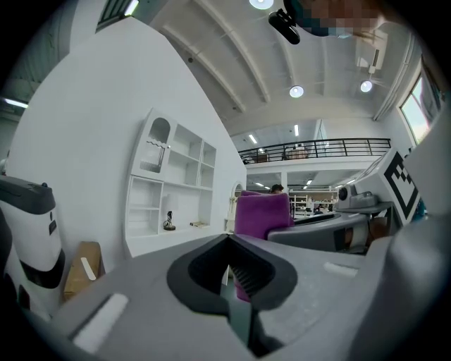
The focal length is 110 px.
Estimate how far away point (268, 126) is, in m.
4.580
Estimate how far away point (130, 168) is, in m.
0.675
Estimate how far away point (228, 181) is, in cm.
225.8
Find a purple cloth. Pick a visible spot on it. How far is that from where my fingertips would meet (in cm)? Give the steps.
Where the fingertips would meet: pixel (234, 230), depth ≈ 11.0 cm
Purple cloth: pixel (262, 213), depth ≈ 12.1 cm
Forward = object depth - fingertip depth = 12.1 - 11.0 = 1.1 cm
Right of the fingertips ≈ 3.4 cm
Down from the fingertips ≈ -1.5 cm
Straight-line distance = sqrt(forward^2 + right^2 + down^2) = sqrt(1.1^2 + 3.4^2 + (-1.5)^2) = 3.9 cm
